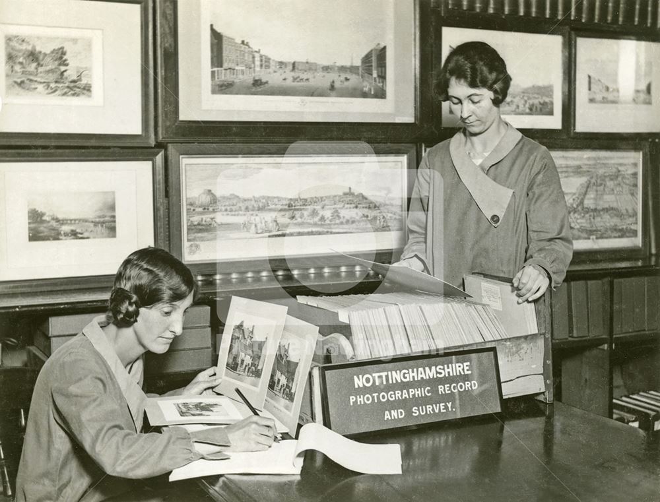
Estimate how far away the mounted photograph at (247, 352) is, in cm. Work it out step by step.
Endpoints: (260, 301), (236, 400)
Real span ~ 27.0 cm
Apparent span = sqrt((260 - 236)**2 + (400 - 301)**2) = 102 px
Focal length ~ 690 px
Distance = focal length * real span / apparent span = 690 * 27.0 / 102 = 182.6 cm
